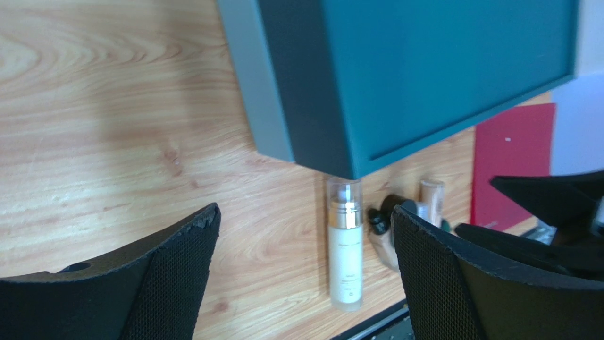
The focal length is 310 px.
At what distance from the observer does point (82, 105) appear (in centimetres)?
24.2

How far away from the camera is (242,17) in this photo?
25.5 centimetres

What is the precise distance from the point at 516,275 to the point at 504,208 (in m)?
0.665

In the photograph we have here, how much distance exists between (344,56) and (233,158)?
0.172 meters

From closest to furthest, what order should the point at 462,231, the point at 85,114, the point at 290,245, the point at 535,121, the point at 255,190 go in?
1. the point at 85,114
2. the point at 462,231
3. the point at 255,190
4. the point at 290,245
5. the point at 535,121

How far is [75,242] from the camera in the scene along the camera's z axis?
0.837 ft

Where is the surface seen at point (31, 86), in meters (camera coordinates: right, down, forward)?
(-0.204, -0.065, 0.225)

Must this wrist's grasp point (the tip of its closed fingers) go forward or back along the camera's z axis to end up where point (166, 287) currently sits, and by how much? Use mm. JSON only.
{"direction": "back", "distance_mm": 71}

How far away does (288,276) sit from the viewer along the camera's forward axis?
0.377 m

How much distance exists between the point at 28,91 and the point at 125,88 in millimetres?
63

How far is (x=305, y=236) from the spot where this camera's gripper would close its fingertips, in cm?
23.8

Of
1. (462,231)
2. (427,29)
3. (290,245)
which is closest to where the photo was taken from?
(427,29)

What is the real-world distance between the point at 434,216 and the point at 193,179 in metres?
0.357

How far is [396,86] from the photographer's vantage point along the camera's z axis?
206mm

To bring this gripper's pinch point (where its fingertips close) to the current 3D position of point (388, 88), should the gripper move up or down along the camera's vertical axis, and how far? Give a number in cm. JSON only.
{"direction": "up", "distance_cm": 7.5}

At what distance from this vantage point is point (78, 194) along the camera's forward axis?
0.822 feet

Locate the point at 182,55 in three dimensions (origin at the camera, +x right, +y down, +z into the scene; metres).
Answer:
(-0.111, -0.106, 0.275)

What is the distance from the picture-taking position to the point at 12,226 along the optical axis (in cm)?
23.3

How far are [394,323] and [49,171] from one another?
0.501 m

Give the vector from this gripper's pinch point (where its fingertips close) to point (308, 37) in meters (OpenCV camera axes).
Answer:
(0.002, -0.107, 0.048)

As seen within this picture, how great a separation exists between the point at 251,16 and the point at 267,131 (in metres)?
0.096

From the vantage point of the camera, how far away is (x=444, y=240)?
0.100 metres

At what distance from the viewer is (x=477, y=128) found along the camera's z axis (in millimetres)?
537

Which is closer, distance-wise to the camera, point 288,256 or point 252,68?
point 252,68

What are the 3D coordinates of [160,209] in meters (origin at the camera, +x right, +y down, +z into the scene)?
(-0.137, 0.034, 0.286)

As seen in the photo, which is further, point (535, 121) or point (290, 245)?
point (535, 121)

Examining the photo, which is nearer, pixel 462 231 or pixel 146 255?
pixel 146 255
